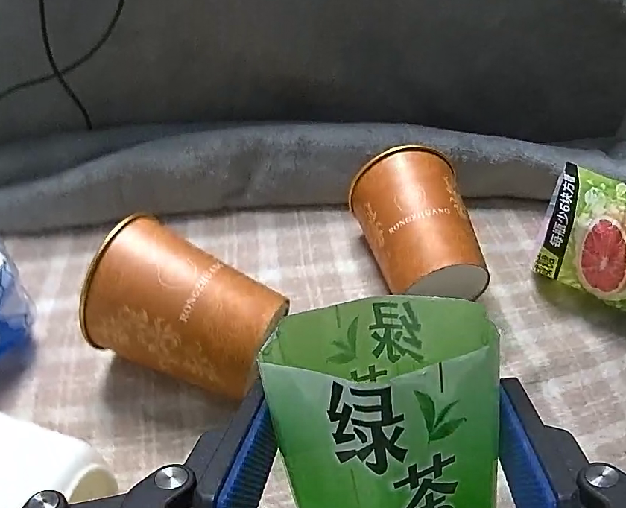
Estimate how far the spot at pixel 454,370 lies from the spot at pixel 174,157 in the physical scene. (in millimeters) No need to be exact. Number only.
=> 246
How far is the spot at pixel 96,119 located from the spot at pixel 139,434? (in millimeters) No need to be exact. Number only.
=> 214
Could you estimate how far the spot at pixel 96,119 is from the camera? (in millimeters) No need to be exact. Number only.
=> 290
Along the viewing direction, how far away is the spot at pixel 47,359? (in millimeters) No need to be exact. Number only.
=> 216
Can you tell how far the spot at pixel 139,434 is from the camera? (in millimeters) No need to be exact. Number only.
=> 192
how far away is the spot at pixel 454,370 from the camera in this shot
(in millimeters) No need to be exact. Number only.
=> 87
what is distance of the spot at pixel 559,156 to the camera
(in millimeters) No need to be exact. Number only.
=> 320
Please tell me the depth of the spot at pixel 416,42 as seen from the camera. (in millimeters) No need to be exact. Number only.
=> 295
